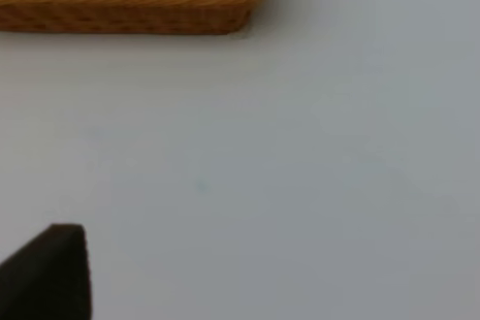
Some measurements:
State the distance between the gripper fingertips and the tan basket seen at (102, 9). 17.3 inches.
